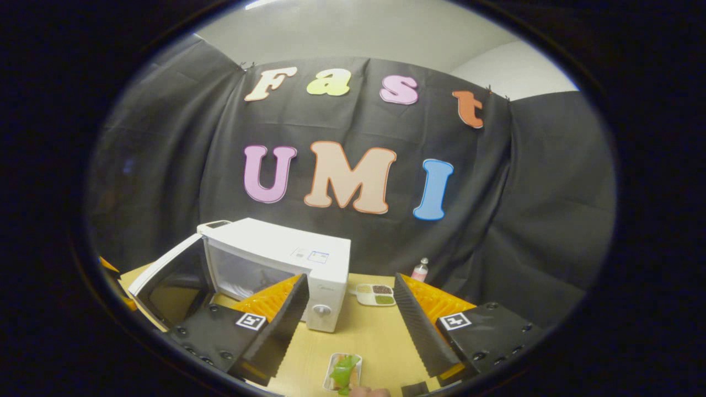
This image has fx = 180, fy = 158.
| point (341, 263) range from camera (inches) | 17.2 |
| point (348, 110) range from camera (inches) | 29.0 |
| point (272, 269) range from camera (inches) | 16.5 |
| point (343, 243) range from camera (inches) | 24.8 |
| point (340, 287) range from camera (inches) | 13.7 |
| point (273, 149) range from camera (inches) | 30.6 |
